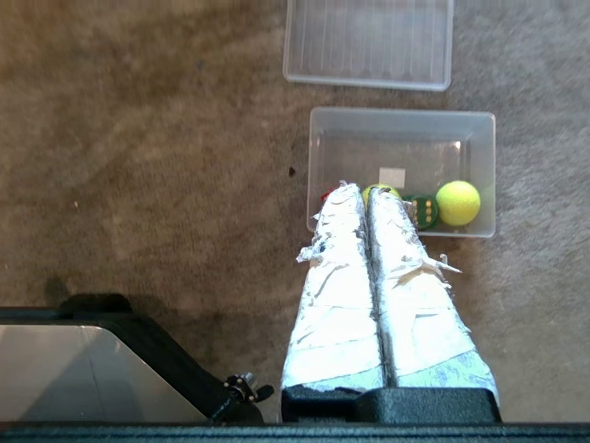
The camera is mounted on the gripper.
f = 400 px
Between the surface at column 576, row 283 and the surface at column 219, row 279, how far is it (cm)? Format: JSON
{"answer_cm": 56.8}
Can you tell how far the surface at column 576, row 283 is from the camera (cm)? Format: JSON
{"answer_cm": 58.8}
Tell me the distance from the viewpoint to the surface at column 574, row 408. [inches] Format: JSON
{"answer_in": 22.6}
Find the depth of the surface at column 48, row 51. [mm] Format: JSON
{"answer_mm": 693}
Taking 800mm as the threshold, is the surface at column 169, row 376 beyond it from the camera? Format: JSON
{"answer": false}
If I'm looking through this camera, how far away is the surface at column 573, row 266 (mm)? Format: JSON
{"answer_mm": 591}
